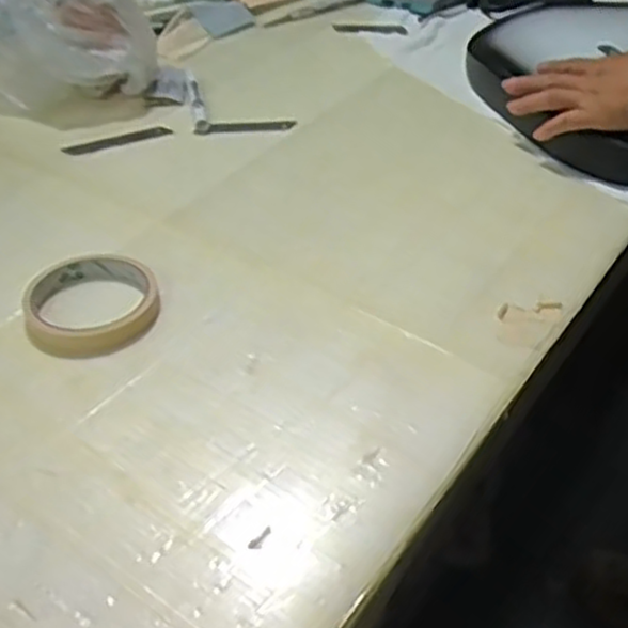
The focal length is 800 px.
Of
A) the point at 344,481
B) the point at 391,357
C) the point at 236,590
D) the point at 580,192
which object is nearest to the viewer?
the point at 236,590

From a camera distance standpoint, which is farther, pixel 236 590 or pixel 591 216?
pixel 591 216

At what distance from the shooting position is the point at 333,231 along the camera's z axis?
683 millimetres

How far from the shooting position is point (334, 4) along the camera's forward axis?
39.92 inches

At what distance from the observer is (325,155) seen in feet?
2.506

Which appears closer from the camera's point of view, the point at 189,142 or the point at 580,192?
the point at 580,192

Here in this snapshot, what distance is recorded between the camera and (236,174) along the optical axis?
0.756m

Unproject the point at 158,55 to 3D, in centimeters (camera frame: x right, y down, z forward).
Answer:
(-16.6, -28.0, 90.6)

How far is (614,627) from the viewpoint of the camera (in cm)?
113.0

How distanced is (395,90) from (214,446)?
1.640 feet

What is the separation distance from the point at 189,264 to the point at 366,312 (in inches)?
5.86

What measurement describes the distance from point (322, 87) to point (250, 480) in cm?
52.1

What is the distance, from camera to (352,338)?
0.584 meters

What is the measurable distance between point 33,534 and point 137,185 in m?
0.381

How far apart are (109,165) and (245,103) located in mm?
153

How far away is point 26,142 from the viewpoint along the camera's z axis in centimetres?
83.5

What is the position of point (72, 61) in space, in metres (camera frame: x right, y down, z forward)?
(-0.228, -0.240, 0.804)

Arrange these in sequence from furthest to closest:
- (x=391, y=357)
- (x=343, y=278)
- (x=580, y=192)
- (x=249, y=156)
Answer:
(x=249, y=156), (x=580, y=192), (x=343, y=278), (x=391, y=357)

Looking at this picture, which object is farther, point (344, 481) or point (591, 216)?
point (591, 216)

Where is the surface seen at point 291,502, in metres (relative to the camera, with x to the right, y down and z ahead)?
(-0.013, 0.113, 0.476)

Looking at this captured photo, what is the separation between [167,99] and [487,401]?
0.510 m

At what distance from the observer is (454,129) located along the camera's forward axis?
2.591 feet

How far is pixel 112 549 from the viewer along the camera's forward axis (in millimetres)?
450
